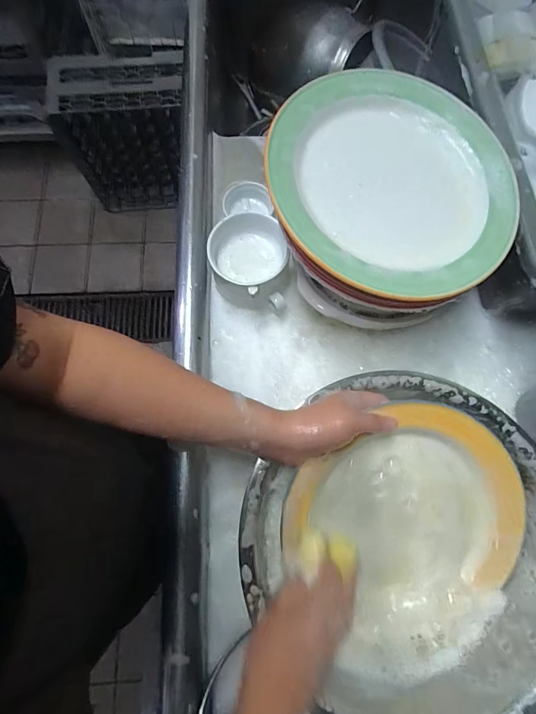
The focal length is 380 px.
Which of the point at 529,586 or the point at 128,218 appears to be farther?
the point at 128,218

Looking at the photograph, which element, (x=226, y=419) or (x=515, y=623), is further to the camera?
(x=515, y=623)

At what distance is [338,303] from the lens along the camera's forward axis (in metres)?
0.467

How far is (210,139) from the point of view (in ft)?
2.030

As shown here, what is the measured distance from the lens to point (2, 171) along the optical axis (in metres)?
1.366

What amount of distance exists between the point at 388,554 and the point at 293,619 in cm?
13.5

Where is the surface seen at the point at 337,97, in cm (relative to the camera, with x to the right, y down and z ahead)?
(7.5, -28.6, 39.2)

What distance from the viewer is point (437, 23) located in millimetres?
597

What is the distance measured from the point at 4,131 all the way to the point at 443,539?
1.676 metres

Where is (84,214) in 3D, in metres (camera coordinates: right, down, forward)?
(-0.708, -0.557, 1.423)

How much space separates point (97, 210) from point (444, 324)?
137.6 cm

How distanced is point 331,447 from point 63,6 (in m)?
1.561

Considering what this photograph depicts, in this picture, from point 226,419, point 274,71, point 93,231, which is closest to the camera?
point 226,419

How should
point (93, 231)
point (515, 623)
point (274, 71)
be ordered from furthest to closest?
point (93, 231) → point (274, 71) → point (515, 623)

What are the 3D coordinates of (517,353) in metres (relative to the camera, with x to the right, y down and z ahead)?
(0.332, -0.008, 0.506)

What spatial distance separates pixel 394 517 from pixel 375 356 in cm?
19.9

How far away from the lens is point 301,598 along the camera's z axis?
1.192ft

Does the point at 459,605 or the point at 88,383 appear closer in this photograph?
the point at 88,383

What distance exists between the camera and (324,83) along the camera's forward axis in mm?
387

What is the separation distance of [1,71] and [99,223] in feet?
1.671

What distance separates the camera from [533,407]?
455mm

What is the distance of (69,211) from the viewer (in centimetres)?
142.8

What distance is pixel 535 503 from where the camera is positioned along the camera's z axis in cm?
42.1
